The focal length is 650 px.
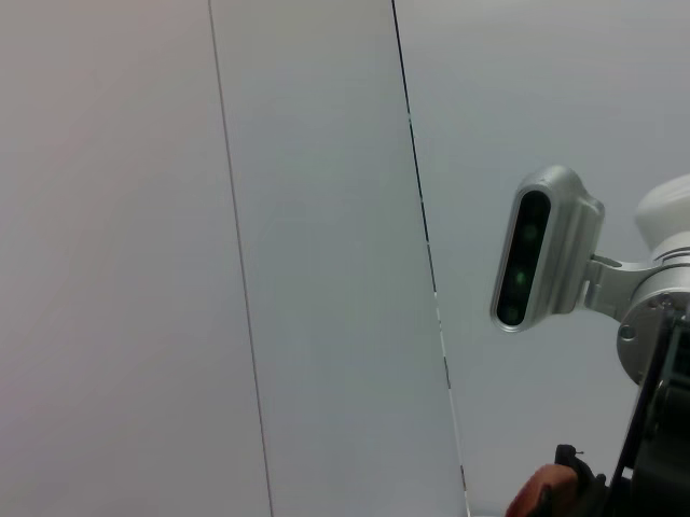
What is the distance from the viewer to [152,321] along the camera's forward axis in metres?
0.515

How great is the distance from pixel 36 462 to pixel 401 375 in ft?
1.602

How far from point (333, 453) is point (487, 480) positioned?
318 mm

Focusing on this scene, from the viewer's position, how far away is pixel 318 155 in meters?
0.730

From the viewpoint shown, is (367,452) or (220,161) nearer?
(220,161)

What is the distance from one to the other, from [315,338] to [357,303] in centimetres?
9.4

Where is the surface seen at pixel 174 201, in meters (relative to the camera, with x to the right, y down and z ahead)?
(-0.136, -0.049, 0.547)

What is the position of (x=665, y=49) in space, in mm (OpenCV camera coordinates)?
(382, -248, 773)

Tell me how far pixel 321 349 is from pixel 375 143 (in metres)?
0.291

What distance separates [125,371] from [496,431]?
57.8cm

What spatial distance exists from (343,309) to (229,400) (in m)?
0.203

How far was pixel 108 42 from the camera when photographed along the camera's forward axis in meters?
0.510

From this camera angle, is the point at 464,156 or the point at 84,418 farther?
the point at 464,156

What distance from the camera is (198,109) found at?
1.915 ft

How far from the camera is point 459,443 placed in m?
0.931

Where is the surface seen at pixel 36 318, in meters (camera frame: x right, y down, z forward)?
(-0.198, 0.038, 0.436)

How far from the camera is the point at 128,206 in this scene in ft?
1.667

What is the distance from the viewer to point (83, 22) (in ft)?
1.615

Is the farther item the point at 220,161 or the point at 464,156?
the point at 464,156

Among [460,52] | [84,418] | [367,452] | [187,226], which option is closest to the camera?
[84,418]

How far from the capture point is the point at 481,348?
2.977ft

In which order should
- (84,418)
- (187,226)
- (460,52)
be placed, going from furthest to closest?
(460,52) → (187,226) → (84,418)

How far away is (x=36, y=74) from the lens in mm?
455
